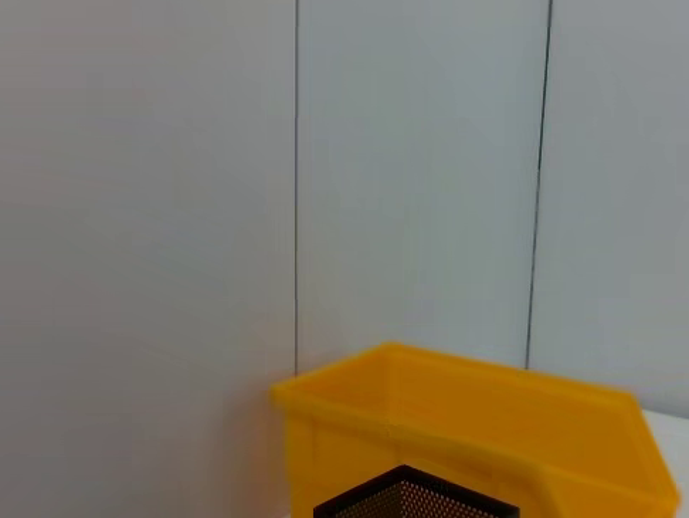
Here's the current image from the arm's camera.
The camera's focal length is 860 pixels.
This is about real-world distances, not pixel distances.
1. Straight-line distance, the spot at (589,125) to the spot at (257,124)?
0.450 m or so.
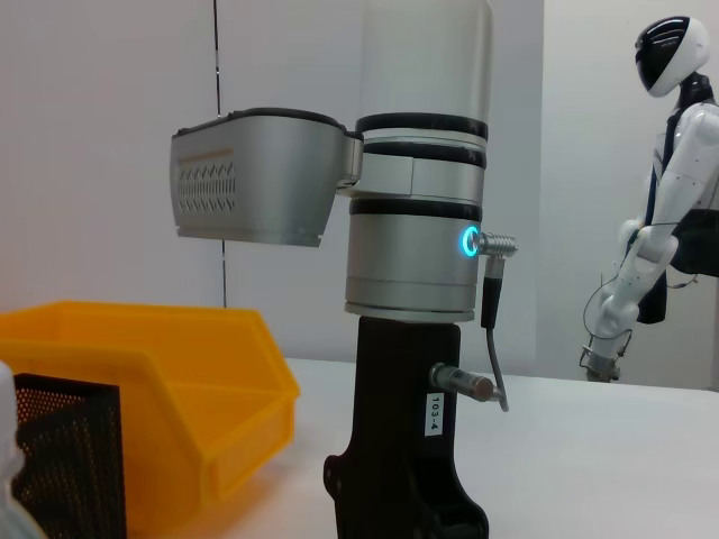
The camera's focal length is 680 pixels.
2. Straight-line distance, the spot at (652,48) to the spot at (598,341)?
0.868 m or so.
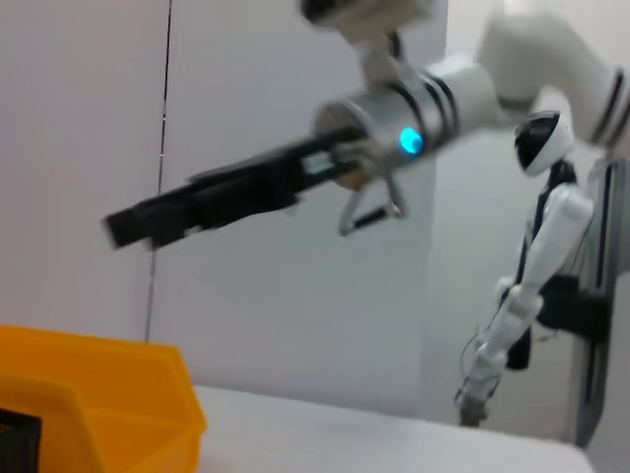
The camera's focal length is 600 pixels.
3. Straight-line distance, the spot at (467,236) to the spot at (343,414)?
1.968 m or so.
